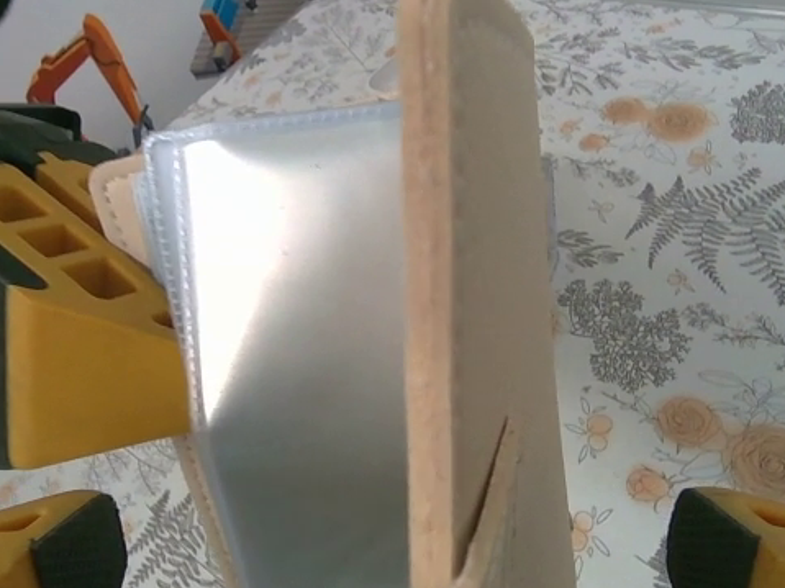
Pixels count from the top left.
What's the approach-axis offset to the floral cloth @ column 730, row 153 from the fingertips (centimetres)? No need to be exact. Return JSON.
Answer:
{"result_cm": 35}
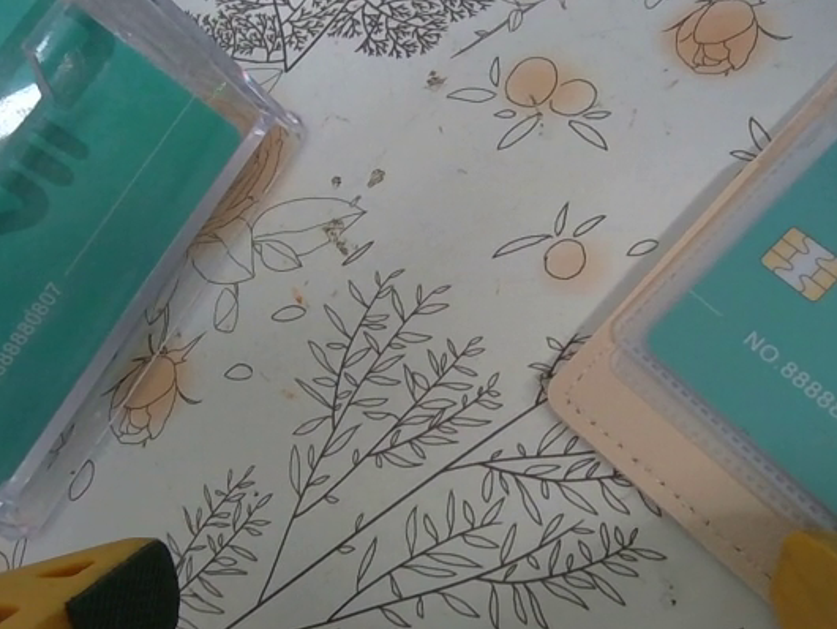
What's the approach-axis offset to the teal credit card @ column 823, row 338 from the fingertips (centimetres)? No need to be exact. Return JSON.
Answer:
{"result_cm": 2}
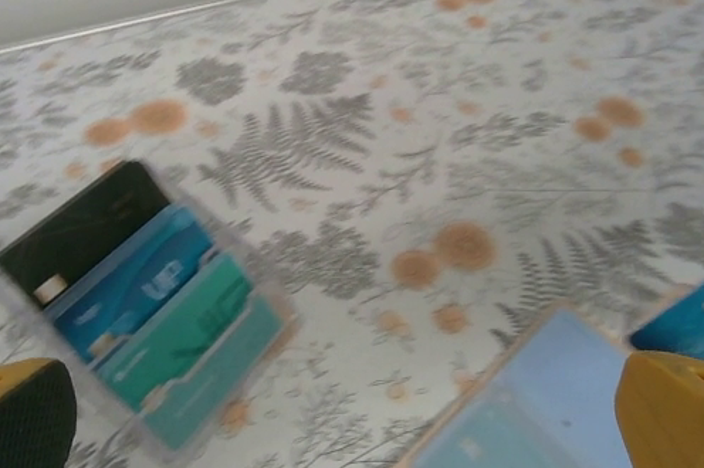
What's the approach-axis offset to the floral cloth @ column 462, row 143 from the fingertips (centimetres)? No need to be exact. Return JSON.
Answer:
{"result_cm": 34}
